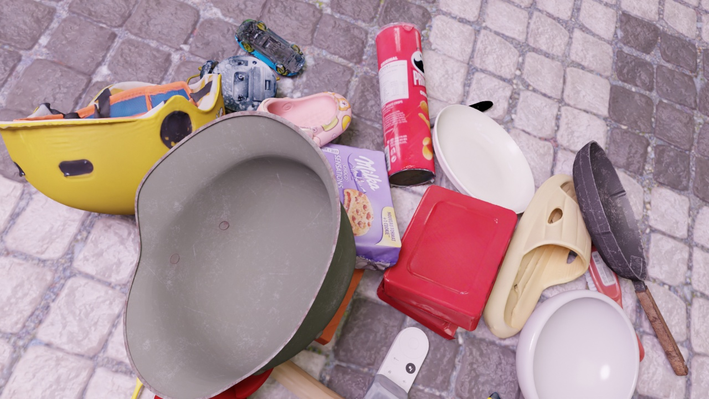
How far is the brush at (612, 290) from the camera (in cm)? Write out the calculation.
Edge pixels: (593, 247), (641, 360)
Actual size across the view ≈ 17.4 cm
Size in pixels = sqrt((641 - 593)^2 + (360 - 247)^2) = 123 px
Focal length ≈ 510 px
Distance from the camera = focal length * actual size / size in pixels = 510 * 17.4 / 123 = 72.1 cm
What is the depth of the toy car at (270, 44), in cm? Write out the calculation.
Edge pixels: (239, 26), (301, 69)
Actual size across the view ≈ 11.0 cm
Size in pixels = sqrt((301 - 239)^2 + (69 - 26)^2) = 75 px
Distance from the camera = focal length * actual size / size in pixels = 510 * 11.0 / 75 = 74.8 cm
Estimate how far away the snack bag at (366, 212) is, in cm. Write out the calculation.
Edge pixels: (349, 146), (385, 269)
Actual size across the view ≈ 16.3 cm
Size in pixels = sqrt((385 - 349)^2 + (269 - 146)^2) = 128 px
Distance from the camera = focal length * actual size / size in pixels = 510 * 16.3 / 128 = 64.9 cm
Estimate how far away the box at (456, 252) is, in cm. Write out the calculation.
Edge pixels: (471, 197), (421, 323)
Actual size across the view ≈ 17.2 cm
Size in pixels = sqrt((471 - 421)^2 + (323 - 197)^2) = 136 px
Distance from the camera = focal length * actual size / size in pixels = 510 * 17.2 / 136 = 64.5 cm
